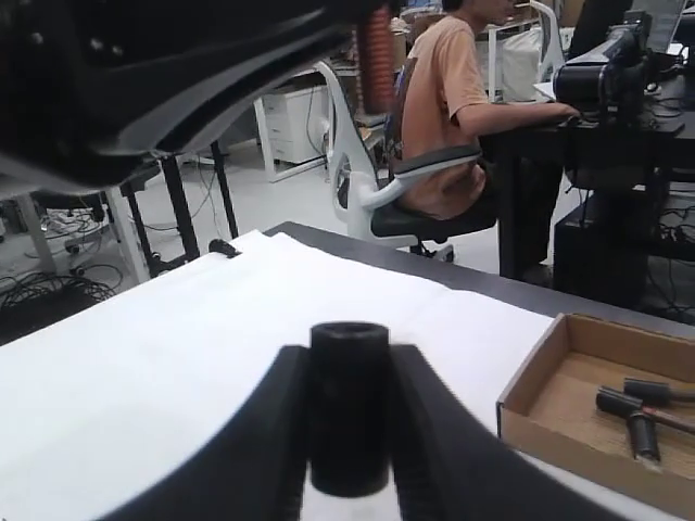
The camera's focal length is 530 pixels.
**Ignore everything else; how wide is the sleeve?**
Around 10 cm

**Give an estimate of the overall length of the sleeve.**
Around 20 cm

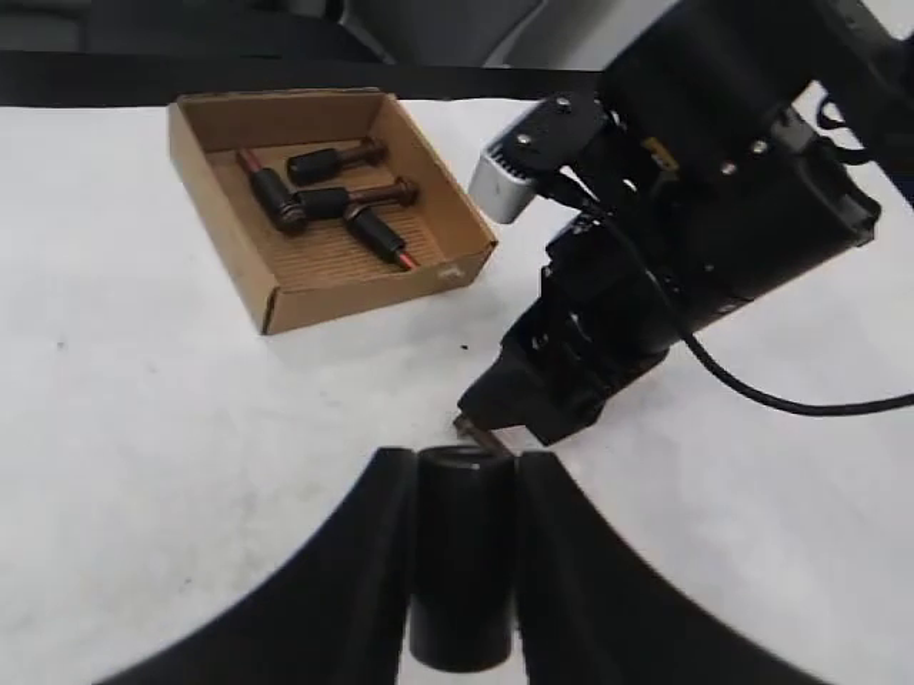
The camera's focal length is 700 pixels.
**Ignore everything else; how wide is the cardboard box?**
Around 16 cm

